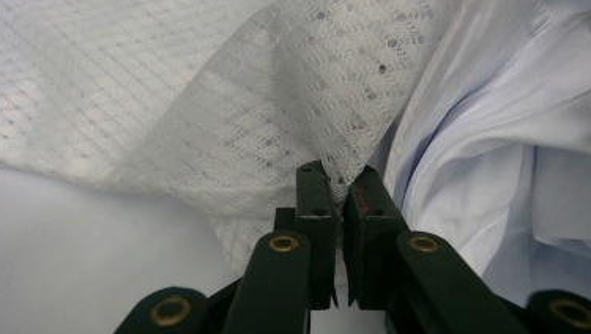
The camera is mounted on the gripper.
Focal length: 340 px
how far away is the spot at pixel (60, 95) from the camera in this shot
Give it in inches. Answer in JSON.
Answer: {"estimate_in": 6.5}
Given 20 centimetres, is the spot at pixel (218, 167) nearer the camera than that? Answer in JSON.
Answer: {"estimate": true}
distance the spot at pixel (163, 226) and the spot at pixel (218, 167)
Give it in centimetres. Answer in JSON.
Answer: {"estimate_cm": 5.1}
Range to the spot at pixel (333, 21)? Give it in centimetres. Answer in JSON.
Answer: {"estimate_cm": 8.9}
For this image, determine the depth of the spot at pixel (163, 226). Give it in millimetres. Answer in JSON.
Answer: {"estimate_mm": 148}
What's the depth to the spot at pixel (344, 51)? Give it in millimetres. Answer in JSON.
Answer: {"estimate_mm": 89}
